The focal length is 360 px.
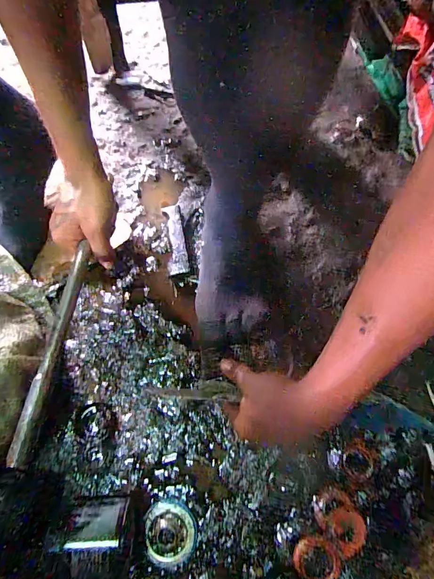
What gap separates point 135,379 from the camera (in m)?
0.48

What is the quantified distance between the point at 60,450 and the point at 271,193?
1.531 ft

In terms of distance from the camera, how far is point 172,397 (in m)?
0.47

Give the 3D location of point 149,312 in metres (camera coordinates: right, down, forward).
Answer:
(-0.097, 0.033, 0.516)

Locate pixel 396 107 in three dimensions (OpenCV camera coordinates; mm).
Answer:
(300, -304, 603)

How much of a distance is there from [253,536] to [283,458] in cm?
9.1

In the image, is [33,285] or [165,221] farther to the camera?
[165,221]

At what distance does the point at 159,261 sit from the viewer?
545 millimetres

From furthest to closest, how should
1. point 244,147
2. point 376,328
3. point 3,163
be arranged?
1. point 244,147
2. point 3,163
3. point 376,328

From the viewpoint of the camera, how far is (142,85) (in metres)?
0.65

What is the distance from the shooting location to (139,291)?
1.728 feet

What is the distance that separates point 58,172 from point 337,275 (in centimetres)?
44.4

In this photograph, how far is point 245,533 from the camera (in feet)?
1.37

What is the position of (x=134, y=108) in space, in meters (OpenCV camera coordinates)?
(-0.147, -0.322, 0.642)

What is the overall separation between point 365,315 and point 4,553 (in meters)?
0.43

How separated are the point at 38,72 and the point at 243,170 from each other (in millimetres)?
311

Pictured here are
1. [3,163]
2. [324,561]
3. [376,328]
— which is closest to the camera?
[376,328]

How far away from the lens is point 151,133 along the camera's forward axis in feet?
2.06

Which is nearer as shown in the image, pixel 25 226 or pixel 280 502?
pixel 280 502

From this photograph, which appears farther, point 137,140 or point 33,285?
point 137,140

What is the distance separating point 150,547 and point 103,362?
22.2 centimetres

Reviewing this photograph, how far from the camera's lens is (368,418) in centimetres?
46.1

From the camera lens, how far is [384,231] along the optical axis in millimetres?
256
